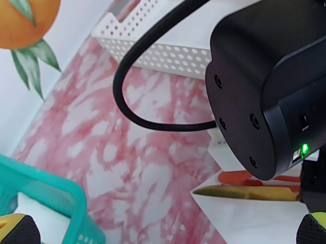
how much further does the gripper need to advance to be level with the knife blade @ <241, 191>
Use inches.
roughly 6.4in

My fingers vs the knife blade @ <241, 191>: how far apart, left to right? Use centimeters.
9.6cm to the right

